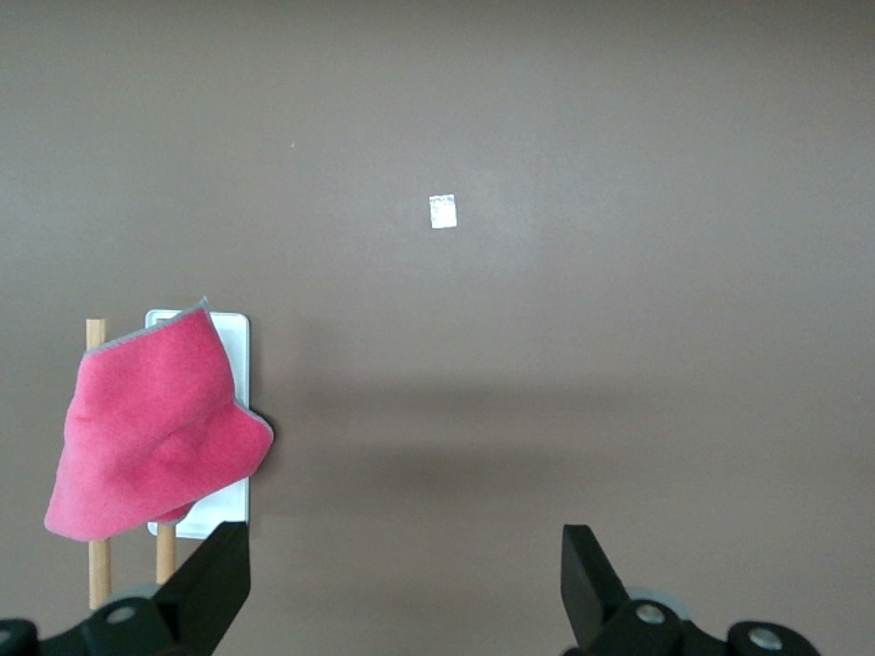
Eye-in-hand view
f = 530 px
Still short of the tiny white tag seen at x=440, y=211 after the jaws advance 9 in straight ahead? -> Yes
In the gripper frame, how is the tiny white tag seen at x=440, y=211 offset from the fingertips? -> Right: 0.3 in; up: 5.9 in; forward: 14.1 in
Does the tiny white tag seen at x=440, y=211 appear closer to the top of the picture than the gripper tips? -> Yes
